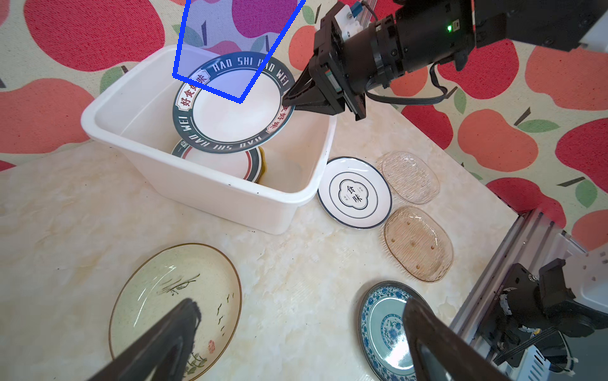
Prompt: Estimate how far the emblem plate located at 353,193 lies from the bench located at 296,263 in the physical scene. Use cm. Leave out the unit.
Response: 20.5

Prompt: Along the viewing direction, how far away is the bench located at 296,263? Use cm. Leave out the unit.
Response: 40.5

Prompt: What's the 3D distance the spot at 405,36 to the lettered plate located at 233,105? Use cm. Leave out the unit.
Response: 23.3

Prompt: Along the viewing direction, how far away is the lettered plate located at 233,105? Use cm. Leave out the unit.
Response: 32.1

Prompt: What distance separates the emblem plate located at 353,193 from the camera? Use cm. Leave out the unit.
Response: 50.1

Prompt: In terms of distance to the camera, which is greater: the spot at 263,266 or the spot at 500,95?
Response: spot at 500,95

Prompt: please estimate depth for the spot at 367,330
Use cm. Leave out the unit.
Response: 36.4

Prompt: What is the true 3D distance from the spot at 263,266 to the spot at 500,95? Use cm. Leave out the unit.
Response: 69.3

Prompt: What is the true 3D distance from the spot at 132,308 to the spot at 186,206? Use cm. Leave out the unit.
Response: 17.4

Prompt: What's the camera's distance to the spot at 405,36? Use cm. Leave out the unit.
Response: 19.7

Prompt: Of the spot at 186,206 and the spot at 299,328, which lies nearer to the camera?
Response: spot at 299,328

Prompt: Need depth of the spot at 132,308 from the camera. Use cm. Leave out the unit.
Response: 31.7

